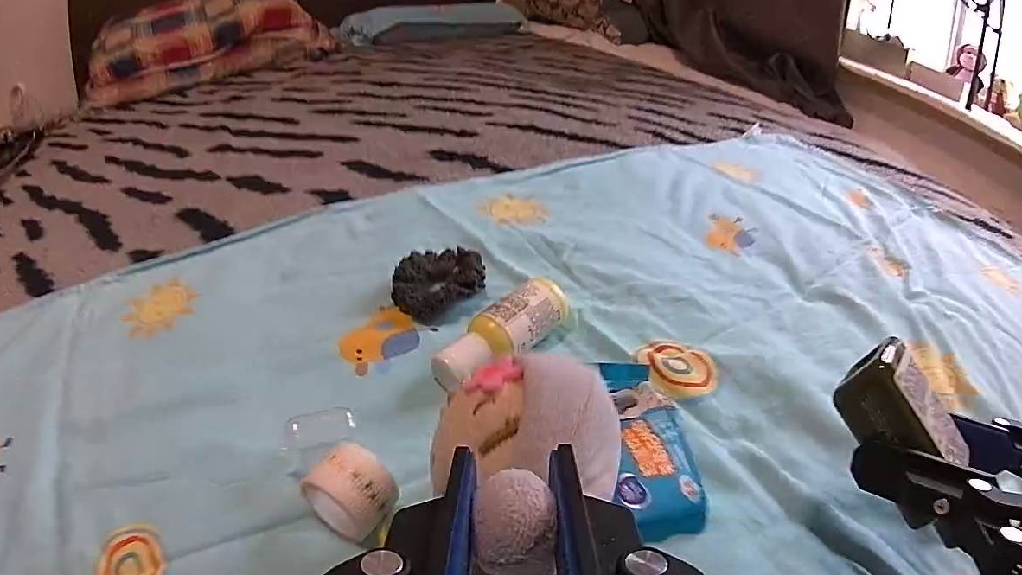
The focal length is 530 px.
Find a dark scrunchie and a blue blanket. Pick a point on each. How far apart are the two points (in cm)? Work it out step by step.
Dark scrunchie: pixel (438, 283), depth ≈ 32.0 cm
Blue blanket: pixel (817, 257), depth ≈ 38.1 cm
Difference in the image plane ≈ 29.4 cm
Depth difference = 38.1 − 32.0 = 6.1 cm
Total distance = √(difference in the image plane² + depth difference²) = √(29.4² + 6.1²) = 30.0 cm
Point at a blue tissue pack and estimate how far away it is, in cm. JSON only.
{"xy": [657, 464], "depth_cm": 20.8}
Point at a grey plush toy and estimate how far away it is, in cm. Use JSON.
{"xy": [523, 438], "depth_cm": 13.3}
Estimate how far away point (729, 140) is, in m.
0.646
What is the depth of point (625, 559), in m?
0.075
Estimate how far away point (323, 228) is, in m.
0.402
